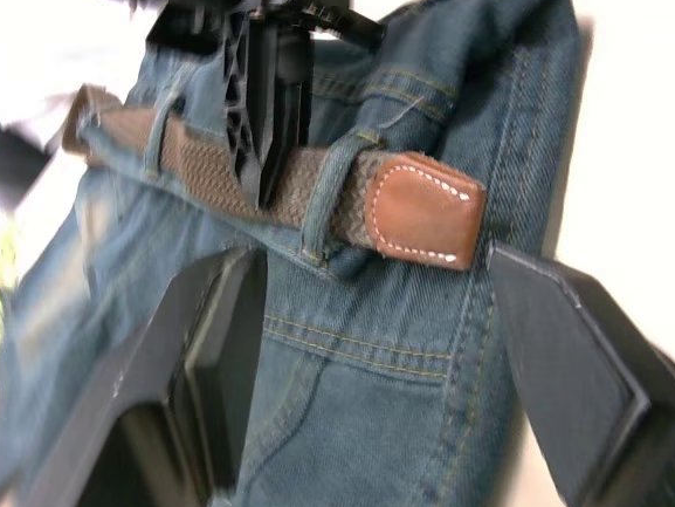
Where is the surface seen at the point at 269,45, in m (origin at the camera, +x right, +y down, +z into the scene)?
(-0.026, -0.080, 0.174)

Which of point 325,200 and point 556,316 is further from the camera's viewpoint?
point 325,200

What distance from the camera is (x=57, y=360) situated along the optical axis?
304 mm

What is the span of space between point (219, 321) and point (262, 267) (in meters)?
0.033

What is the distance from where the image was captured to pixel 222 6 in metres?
0.187

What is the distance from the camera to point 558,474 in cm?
7.3

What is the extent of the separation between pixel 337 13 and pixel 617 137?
0.110 metres

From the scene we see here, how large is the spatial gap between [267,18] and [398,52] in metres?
0.054

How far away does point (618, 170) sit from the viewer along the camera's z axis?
133mm

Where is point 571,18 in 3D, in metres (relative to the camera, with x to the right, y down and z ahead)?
(0.083, -0.084, 0.159)

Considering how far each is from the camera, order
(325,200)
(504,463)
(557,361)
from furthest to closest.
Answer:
(325,200) > (504,463) > (557,361)

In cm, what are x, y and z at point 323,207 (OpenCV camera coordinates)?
(-0.5, -1.6, 16.4)

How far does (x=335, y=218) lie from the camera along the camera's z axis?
165 mm

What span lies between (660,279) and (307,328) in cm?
11.6

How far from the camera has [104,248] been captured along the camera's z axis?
33.2 cm

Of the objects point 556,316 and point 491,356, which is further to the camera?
point 491,356

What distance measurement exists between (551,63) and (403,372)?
118mm

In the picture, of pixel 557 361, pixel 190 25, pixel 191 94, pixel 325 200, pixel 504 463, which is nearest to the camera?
pixel 557 361

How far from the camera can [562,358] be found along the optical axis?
2.82 inches

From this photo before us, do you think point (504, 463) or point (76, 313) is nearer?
point (504, 463)

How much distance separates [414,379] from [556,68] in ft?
0.383

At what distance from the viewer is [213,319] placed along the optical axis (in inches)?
2.70

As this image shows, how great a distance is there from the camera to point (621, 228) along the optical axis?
125 mm
